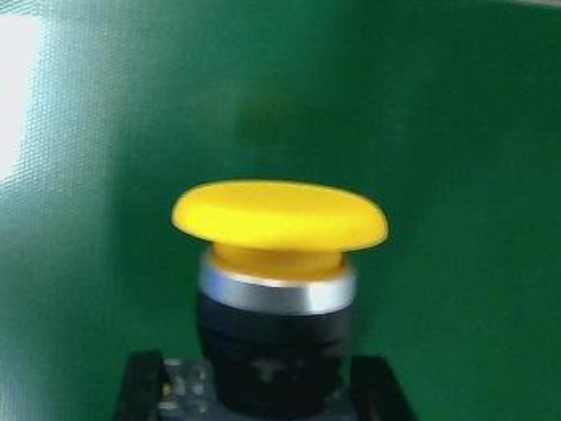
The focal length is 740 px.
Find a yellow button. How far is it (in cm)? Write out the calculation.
Pixel: (271, 228)
Endpoints: (173, 223), (387, 236)
Apparent size = √((387 − 173)² + (236 − 223)²) = 214 px
Actual size ≈ 4.2 cm
Distance = focal length × actual size / apparent size = 740 × 4.2 / 214 = 14.5 cm
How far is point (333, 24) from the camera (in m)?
0.185
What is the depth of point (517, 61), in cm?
18.8
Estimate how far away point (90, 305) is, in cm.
19.6
